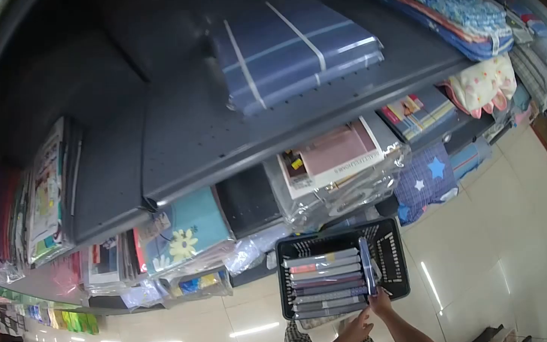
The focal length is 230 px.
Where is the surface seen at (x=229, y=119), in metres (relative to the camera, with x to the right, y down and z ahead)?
(-0.071, -0.083, 0.363)

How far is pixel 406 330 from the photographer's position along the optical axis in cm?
38.0

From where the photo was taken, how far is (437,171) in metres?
0.71

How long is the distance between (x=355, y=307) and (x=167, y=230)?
2.087 feet

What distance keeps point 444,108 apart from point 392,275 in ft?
2.15

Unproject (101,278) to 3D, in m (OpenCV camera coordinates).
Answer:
(-0.599, 0.387, 0.571)

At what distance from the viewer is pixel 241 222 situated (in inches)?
24.99

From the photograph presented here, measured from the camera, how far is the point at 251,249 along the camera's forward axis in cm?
86.7

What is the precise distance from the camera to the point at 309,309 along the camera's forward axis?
662 mm

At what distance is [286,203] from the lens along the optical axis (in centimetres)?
49.1

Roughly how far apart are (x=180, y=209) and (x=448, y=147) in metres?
1.07

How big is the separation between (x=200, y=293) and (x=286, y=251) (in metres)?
0.68

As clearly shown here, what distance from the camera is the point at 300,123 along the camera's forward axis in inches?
12.75

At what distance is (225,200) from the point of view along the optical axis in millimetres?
694

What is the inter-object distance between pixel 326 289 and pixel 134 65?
0.87 m

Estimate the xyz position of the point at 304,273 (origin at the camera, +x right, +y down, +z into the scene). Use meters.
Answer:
(0.106, 0.348, 0.720)

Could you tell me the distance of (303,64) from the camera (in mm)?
295

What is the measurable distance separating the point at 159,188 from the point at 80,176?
12.49 inches
